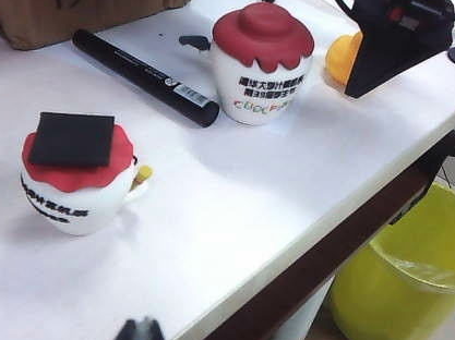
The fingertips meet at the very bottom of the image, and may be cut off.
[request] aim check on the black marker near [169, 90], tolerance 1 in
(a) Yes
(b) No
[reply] (b)
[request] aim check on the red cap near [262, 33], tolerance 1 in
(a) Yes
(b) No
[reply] (b)
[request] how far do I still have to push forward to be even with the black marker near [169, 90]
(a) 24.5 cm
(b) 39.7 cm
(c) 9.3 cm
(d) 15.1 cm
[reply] (a)
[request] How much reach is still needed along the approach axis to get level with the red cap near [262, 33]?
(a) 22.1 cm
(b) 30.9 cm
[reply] (a)
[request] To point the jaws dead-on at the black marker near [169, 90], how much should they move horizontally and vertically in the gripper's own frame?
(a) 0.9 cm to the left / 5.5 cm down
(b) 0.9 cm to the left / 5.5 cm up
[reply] (a)
